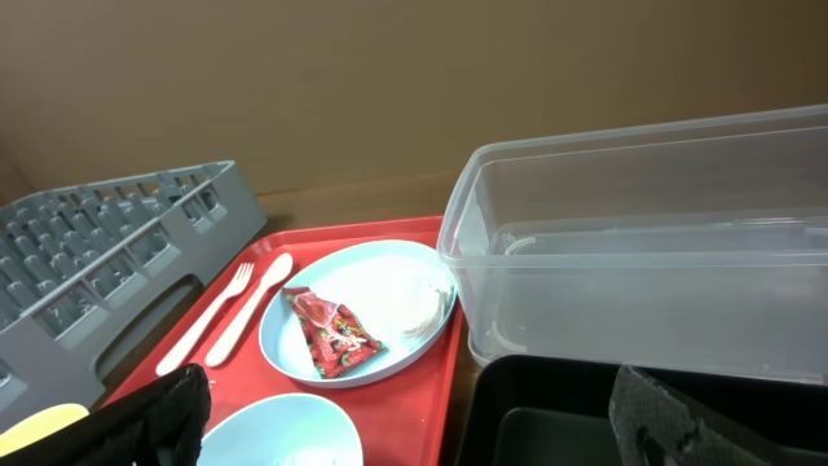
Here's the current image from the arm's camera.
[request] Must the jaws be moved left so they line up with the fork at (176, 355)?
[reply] Yes.
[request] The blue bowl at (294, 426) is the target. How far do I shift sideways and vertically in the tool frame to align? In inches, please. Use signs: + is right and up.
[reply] -3.0, -6.1
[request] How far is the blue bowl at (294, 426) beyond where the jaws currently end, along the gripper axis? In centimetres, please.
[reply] 12.1
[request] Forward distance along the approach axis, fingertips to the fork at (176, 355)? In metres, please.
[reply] 0.240
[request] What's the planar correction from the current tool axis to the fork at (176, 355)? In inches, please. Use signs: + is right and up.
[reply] -8.9, -8.0
